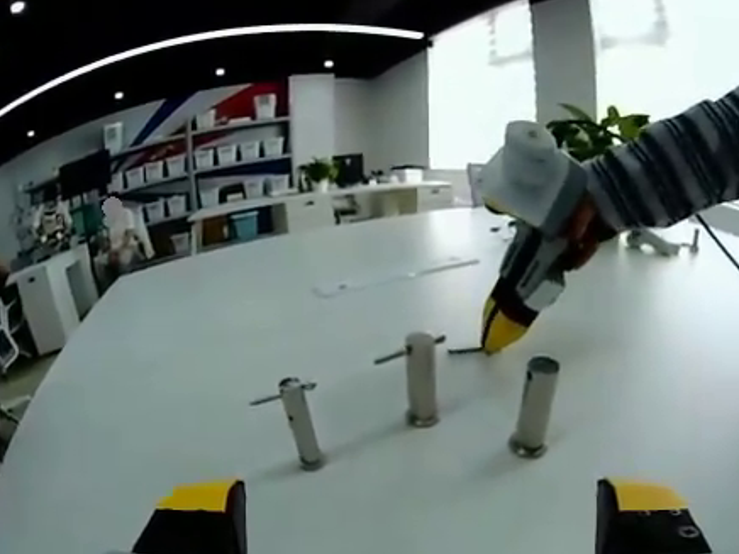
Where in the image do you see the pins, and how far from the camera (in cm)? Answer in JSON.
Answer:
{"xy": [422, 382], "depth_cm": 22.3}

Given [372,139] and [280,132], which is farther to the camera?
[372,139]

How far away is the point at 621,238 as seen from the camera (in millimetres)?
820

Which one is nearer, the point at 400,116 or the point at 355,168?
the point at 355,168

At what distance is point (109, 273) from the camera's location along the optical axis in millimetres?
3304

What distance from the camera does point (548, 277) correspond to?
0.253 m

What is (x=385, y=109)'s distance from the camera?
5.399 metres

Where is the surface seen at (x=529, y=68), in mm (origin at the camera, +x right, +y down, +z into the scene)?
(1436, -2080, 2785)

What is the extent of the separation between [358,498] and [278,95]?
605.8cm

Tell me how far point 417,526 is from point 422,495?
22 millimetres

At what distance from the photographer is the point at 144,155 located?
443.8cm

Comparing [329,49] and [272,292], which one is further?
[329,49]

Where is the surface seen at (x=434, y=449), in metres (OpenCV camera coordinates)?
(0.041, 0.111, 0.208)

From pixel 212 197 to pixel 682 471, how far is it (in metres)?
5.465

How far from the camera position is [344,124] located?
18.413ft

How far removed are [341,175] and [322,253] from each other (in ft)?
10.576

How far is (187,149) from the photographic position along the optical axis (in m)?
4.536

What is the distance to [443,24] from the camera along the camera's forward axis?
3736 millimetres
